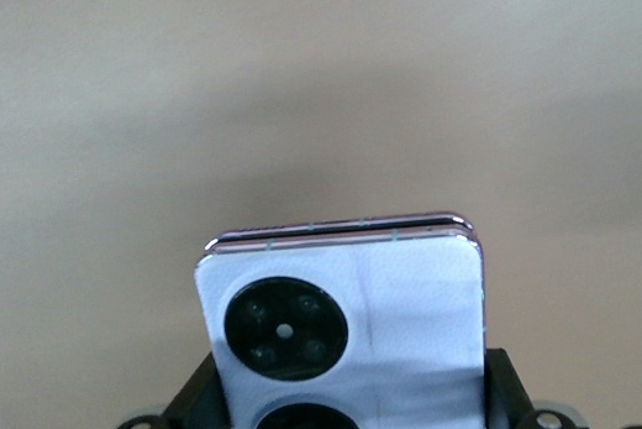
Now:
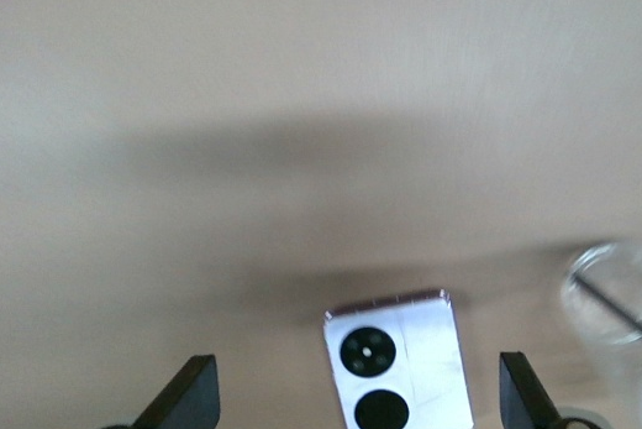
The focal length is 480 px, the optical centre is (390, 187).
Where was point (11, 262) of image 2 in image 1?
[457, 121]
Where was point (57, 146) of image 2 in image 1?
[506, 10]
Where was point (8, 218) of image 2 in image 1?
[457, 81]
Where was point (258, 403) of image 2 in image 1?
out of view
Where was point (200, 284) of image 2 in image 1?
[621, 125]
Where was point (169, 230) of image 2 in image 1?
[599, 78]
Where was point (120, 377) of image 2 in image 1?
[542, 215]
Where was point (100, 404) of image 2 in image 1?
[522, 240]
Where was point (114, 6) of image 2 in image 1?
out of view
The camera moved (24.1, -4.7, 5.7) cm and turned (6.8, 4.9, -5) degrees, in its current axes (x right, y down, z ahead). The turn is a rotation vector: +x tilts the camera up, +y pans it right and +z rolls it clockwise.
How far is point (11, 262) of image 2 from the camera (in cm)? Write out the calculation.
Match in image 1: (457, 121)
Lens distortion: small
Without the rotation = (457, 121) rotated by (-6.8, -4.9, 5) degrees = (418, 183)
Shift in x = 418 - 11 = 407 px
Pixels from centre = 418 - 390 = 28 px
Depth = (focal length * move right - pixels from centre * move ahead) / shift = (480 * 24.1 - 28 * 5.7) / 407 = (11568 - 159.6) / 407 = 11408.4 / 407 = 28.0 cm
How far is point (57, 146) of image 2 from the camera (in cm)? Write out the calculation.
Match in image 1: (506, 10)
Lens distortion: small
Without the rotation = (506, 10) rotated by (-6.8, -4.9, 5) degrees = (472, 83)
Shift in x = 472 - 57 = 415 px
Pixels from centre = 472 - 390 = 82 px
Depth = (focal length * move right - pixels from centre * move ahead) / shift = (480 * 24.1 - 82 * 5.7) / 415 = (11568 - 467.4) / 415 = 11100.6 / 415 = 26.7 cm
